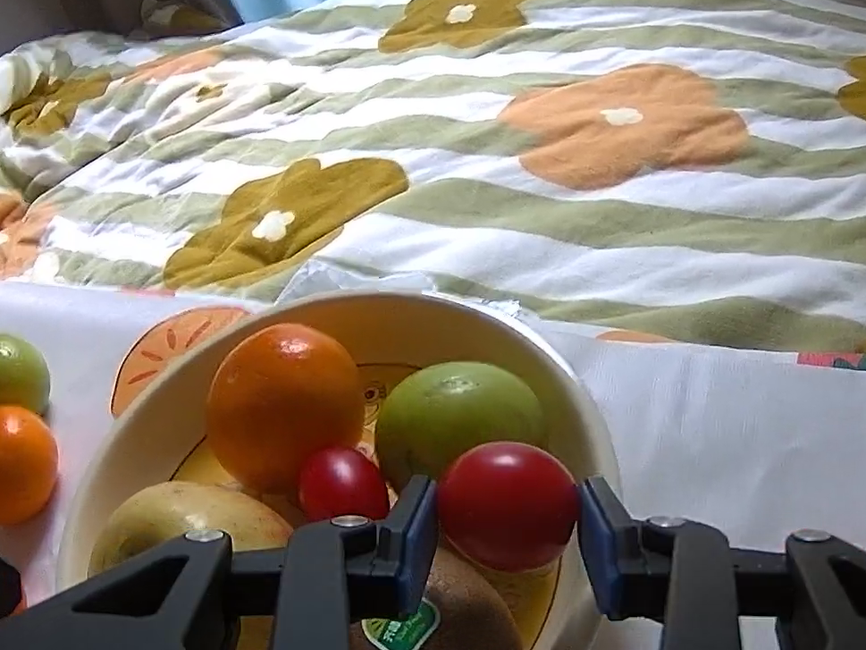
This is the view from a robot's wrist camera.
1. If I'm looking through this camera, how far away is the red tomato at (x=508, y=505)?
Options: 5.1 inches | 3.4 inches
5.1 inches
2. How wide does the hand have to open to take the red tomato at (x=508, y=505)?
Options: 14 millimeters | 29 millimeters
29 millimeters
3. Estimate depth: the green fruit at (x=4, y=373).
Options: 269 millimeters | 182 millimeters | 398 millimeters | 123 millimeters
269 millimeters
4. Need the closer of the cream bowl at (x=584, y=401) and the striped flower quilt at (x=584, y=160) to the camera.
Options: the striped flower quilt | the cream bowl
the cream bowl
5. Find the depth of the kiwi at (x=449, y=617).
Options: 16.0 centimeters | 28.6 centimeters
16.0 centimeters
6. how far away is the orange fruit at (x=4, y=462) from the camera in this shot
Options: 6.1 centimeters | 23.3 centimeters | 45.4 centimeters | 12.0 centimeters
23.3 centimeters
